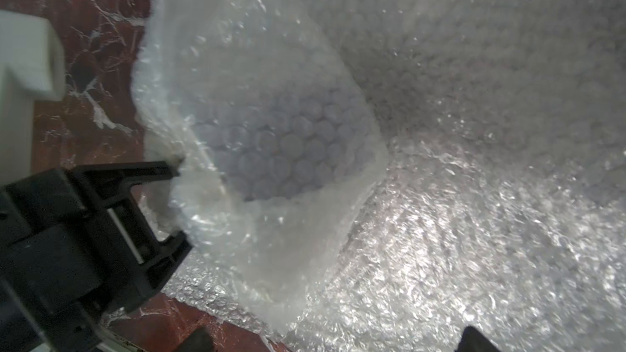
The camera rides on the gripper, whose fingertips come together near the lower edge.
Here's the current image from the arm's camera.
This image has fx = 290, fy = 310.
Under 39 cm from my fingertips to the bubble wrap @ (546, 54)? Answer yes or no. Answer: Yes.
